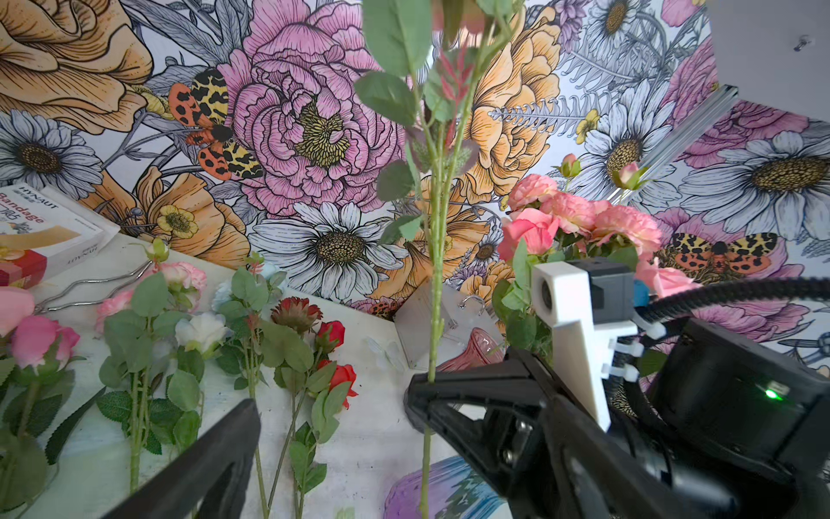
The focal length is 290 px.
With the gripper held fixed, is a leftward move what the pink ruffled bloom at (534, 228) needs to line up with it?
Yep.
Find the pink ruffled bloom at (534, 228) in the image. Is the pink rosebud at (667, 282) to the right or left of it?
Right.
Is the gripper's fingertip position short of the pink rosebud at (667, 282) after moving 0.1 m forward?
Yep.
